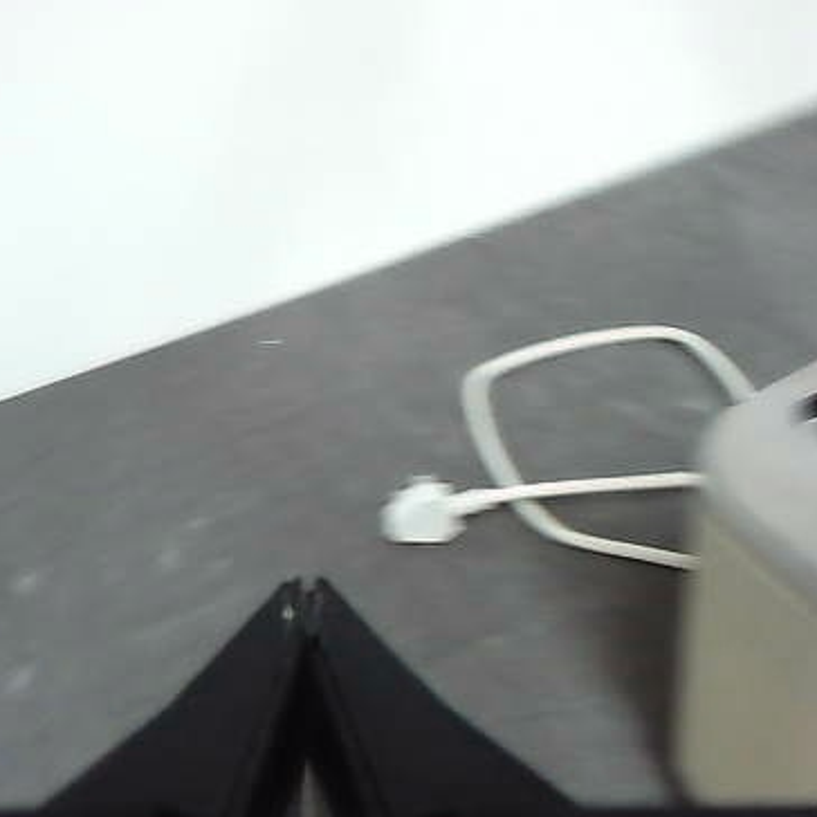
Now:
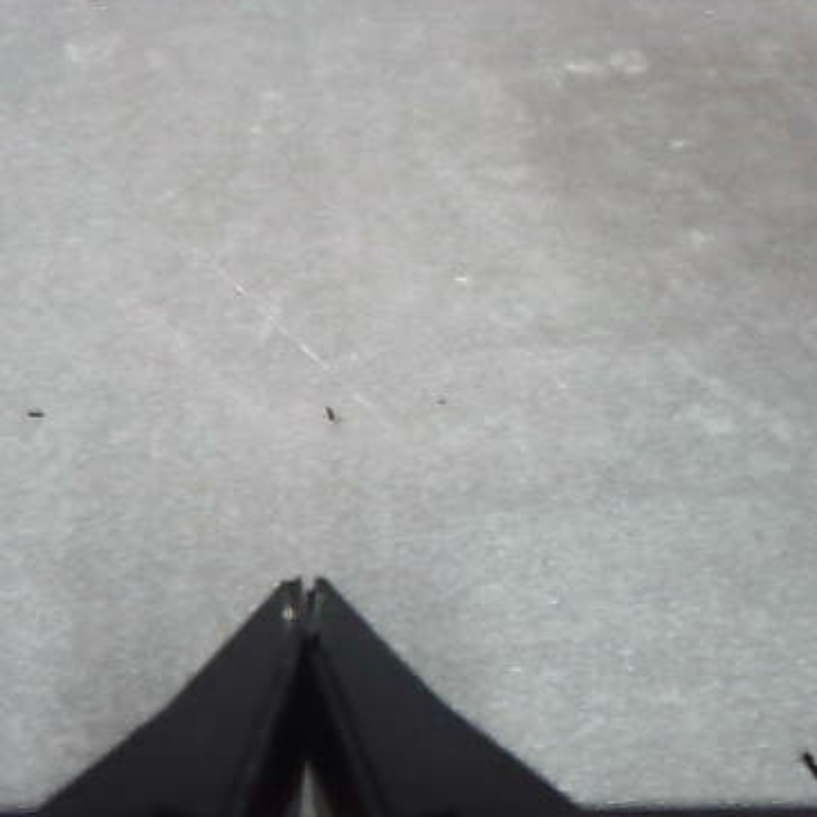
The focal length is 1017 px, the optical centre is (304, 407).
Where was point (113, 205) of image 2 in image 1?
out of view
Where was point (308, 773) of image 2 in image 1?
on the gripper
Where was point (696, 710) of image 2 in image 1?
out of view
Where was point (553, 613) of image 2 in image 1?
out of view
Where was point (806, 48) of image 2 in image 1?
[431, 634]
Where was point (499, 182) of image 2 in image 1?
out of view
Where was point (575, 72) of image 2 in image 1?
hidden
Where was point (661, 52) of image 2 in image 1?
hidden
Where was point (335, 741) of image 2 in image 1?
on the gripper
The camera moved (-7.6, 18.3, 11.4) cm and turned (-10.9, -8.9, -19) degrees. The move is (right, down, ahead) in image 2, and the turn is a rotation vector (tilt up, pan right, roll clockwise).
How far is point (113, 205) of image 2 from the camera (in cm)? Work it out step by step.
Same point in image 1: out of view, so can't triangulate
Estimated depth ≈ 31.2 cm
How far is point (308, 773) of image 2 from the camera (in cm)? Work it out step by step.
Same point in image 1: it moves with the camera, so can't triangulate
Estimated depth ≈ 12.0 cm
